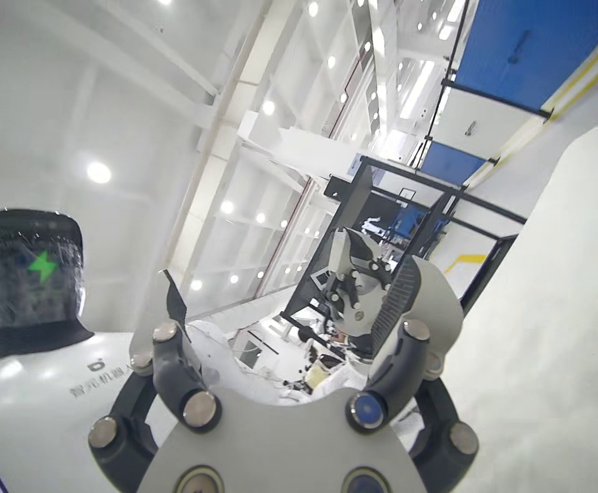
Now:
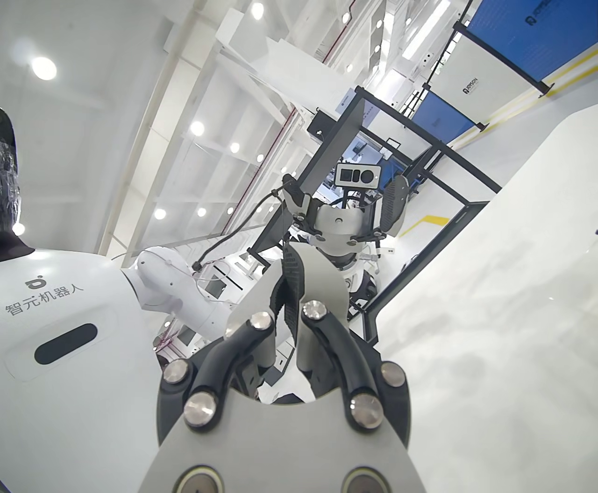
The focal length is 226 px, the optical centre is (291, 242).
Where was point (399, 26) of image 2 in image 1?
[392, 93]
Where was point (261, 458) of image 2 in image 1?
on the gripper
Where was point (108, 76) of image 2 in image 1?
[153, 175]
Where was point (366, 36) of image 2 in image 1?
[363, 108]
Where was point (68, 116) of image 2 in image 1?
[120, 210]
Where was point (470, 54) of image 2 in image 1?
[463, 102]
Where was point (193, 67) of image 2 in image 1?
[221, 160]
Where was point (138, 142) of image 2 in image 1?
[177, 225]
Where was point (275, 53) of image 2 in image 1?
[288, 139]
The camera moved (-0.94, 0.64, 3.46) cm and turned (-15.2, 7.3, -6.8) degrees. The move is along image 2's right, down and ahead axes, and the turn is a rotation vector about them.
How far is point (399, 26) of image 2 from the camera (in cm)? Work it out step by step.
Same point in image 1: (392, 93)
Lens distortion: too large to triangulate
Depth ~ 383.6 cm
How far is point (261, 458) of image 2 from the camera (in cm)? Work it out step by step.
Same point in image 1: it moves with the camera, so can't triangulate
Depth ~ 4.9 cm
